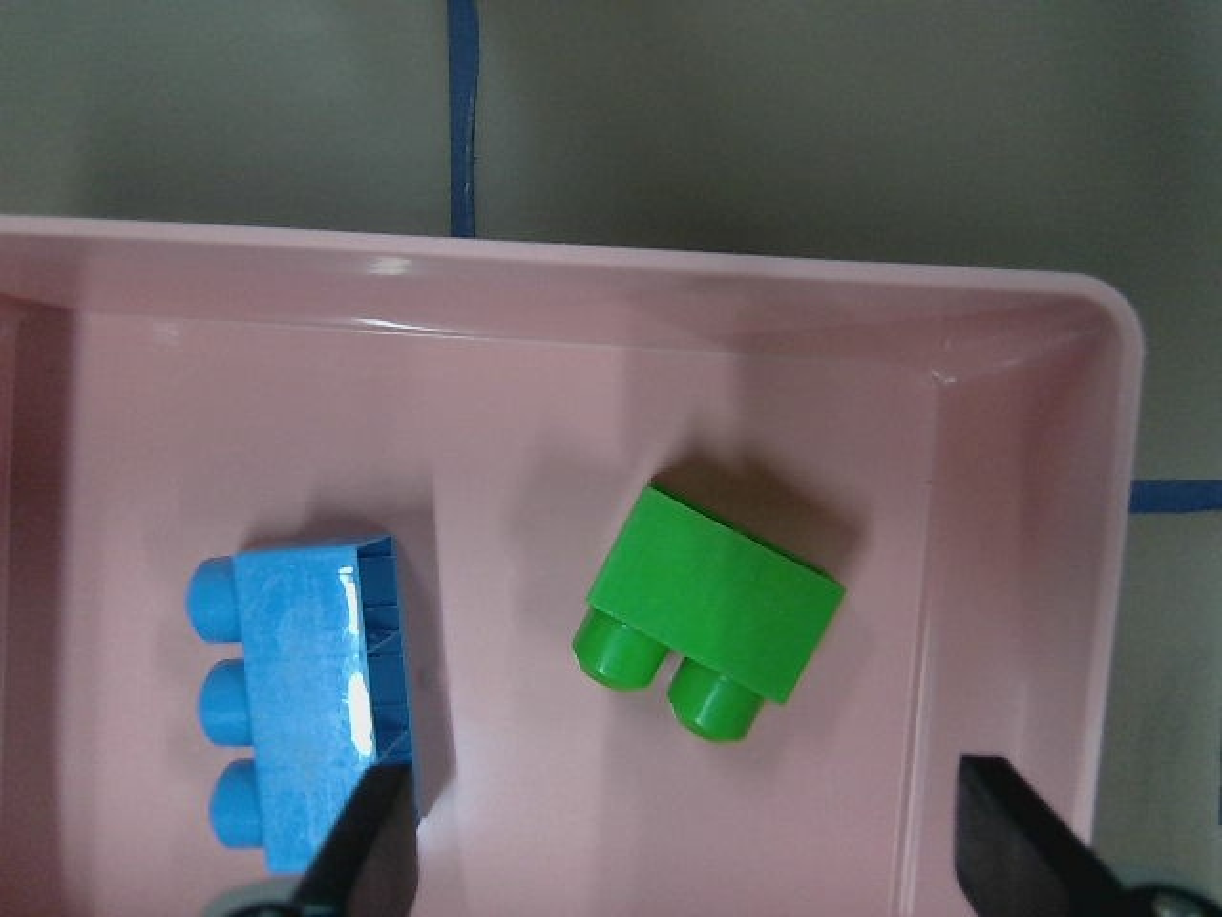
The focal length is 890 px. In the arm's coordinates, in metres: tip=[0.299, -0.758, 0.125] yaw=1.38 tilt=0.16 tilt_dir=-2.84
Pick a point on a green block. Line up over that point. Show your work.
Green block: at (690, 587)
Where the gripper would land: (683, 669)
Gap right in the image: about 0.002 m
Gap up in the image: about 0.025 m
Image right, in the arm's axes = (cos(yaw), sin(yaw)) = (cos(1.38), sin(1.38)) = (0.190, 0.982)
Image up, in the arm's axes = (-sin(yaw), cos(yaw)) = (-0.982, 0.190)
Move = gap right * image right + gap up * image up = 0.002 * (0.190, 0.982) + 0.025 * (-0.982, 0.190) = (-0.024, 0.007) m
Target = tip + move = (0.299, -0.758) + (-0.024, 0.007) = (0.275, -0.751) m
Distance to move = sqrt((-0.024)^2 + 0.007^2) = 0.025 m
Already lined up (within 0.02 m)? 0.025 >= 0.02, so no
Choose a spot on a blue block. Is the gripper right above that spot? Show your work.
Blue block: at (312, 696)
Where the gripper would land: (683, 669)
Gap right in the image: about -0.105 m
Gap up in the image: about -0.005 m
Image right, in the arm's axes = (cos(yaw), sin(yaw)) = (cos(1.38), sin(1.38)) = (0.190, 0.982)
Image up, in the arm's axes = (-sin(yaw), cos(yaw)) = (-0.982, 0.190)
Move = gap right * image right + gap up * image up = -0.105 * (0.190, 0.982) + (-0.005) * (-0.982, 0.190) = (-0.015, -0.104) m
Target = tip + move = (0.299, -0.758) + (-0.015, -0.104) = (0.284, -0.862) m
Distance to move = sqrt((-0.015)^2 + (-0.104)^2) = 0.105 m
Lined up (within 0.02 m)? 0.105 >= 0.02, so no
